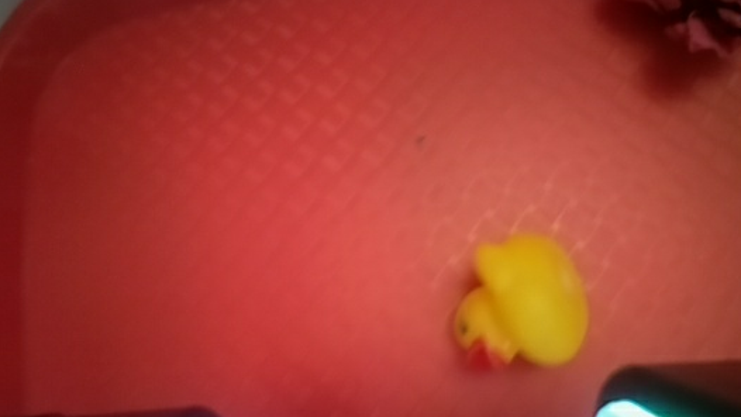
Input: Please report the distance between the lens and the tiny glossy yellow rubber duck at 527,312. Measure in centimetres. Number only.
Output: 10.1
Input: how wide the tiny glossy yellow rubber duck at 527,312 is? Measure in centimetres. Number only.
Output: 2.8
